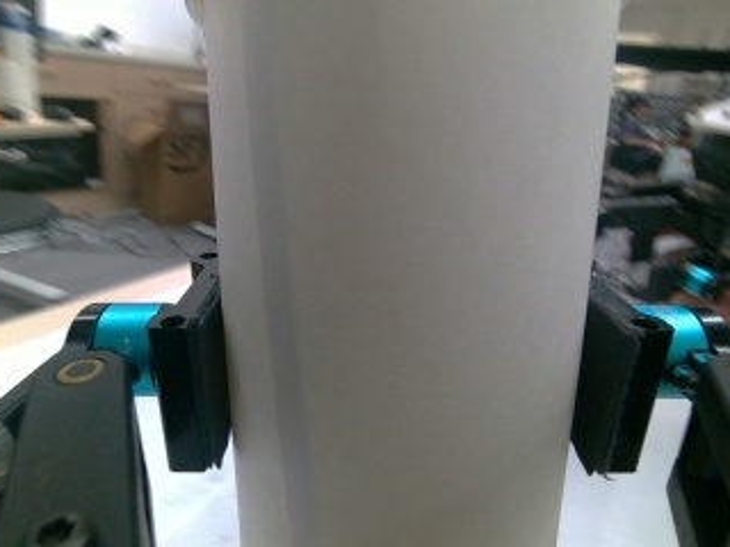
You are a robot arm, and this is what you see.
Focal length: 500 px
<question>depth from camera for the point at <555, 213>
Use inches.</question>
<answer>Depth: 3 in.</answer>
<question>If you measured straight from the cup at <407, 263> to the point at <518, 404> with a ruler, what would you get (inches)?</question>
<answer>~1 in</answer>
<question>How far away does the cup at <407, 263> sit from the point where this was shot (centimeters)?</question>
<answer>Close to 6 cm.</answer>
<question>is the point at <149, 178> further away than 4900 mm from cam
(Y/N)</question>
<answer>N</answer>
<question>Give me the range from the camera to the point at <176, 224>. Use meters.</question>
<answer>2.59 m or so.</answer>
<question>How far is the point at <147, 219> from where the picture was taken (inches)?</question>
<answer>103 in from the camera.</answer>
